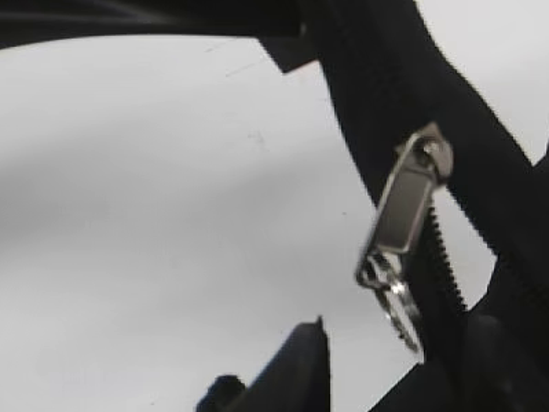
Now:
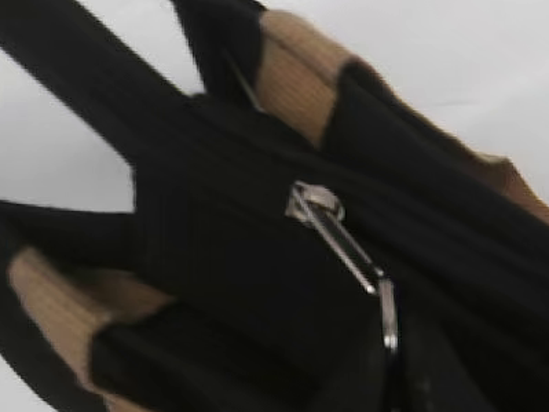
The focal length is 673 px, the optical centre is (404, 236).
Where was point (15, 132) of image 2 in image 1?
[102, 142]
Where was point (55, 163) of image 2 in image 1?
[142, 184]
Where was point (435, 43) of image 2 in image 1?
out of view
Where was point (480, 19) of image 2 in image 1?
out of view
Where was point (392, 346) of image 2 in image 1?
on the gripper
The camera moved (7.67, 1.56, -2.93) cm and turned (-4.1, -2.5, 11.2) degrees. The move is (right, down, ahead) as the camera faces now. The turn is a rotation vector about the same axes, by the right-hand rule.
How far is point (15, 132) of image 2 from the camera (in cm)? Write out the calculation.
Same point in image 1: (102, 142)
Lens distortion: small
Without the rotation = (102, 142) rotated by (4.1, 2.5, -11.2) degrees = (117, 152)
Disparity in x = 117 - 15 = 102 px
Pixels from centre = 117 - 404 = -287 px
Depth = (focal length × move right - pixels from centre × move ahead) / disparity = (673 × 7.67 - (-287) × (-2.93)) / 102 = (5161.91 - 840.91) / 102 = 4321 / 102 = 42.4 cm
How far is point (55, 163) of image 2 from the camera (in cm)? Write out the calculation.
Same point in image 1: (142, 184)
Lens distortion: small
Without the rotation = (142, 184) rotated by (4.1, 2.5, -11.2) degrees = (164, 185)
Disparity in x = 164 - 55 = 109 px
Pixels from centre = 164 - 404 = -240 px
Depth = (focal length × move right - pixels from centre × move ahead) / disparity = (673 × 7.67 - (-240) × (-2.93)) / 109 = (5161.91 - 703.2) / 109 = 4458.71 / 109 = 40.9 cm
